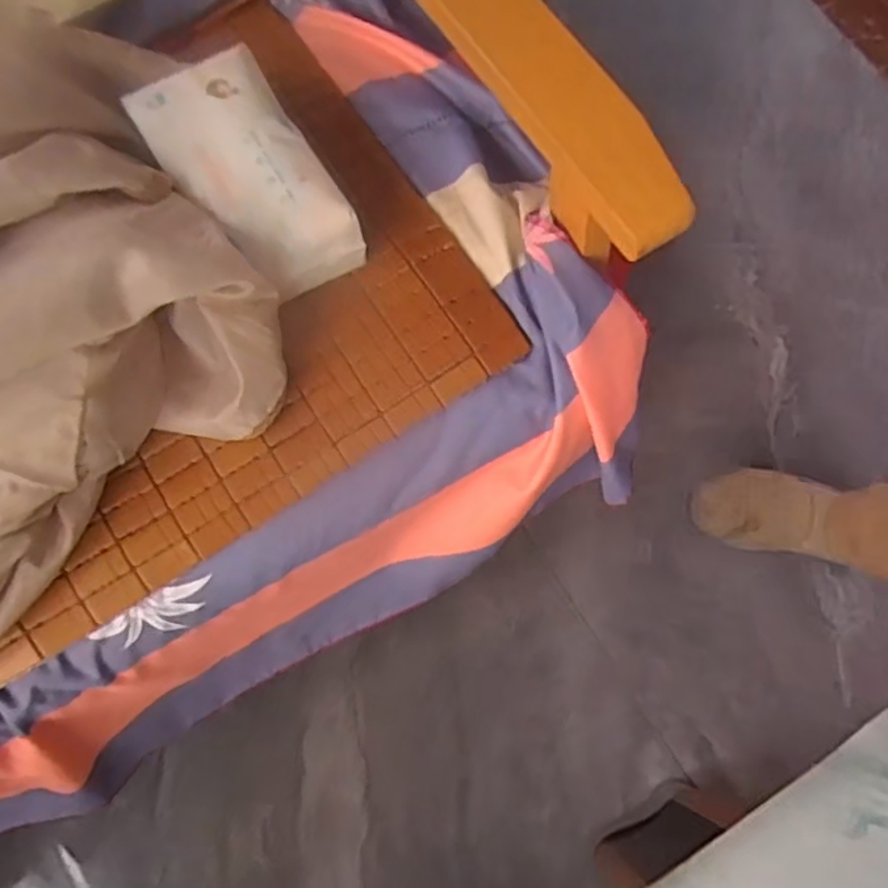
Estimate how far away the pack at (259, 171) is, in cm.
58.4
